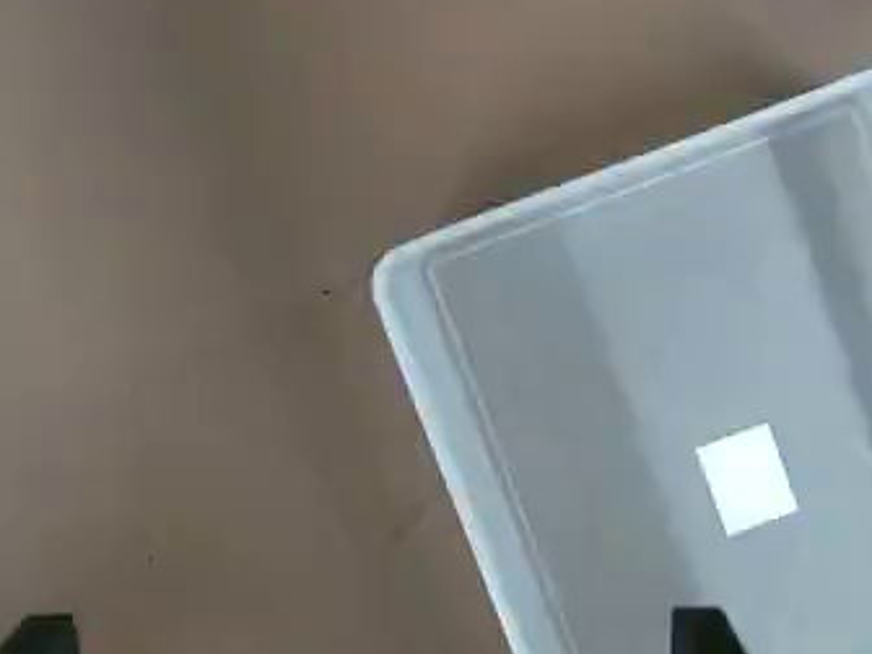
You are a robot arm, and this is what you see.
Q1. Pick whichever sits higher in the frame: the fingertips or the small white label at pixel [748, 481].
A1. the small white label at pixel [748, 481]

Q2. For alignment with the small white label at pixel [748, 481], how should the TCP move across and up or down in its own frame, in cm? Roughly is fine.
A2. right by 15, down by 8

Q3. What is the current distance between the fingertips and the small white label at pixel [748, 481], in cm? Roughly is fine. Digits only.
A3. 35

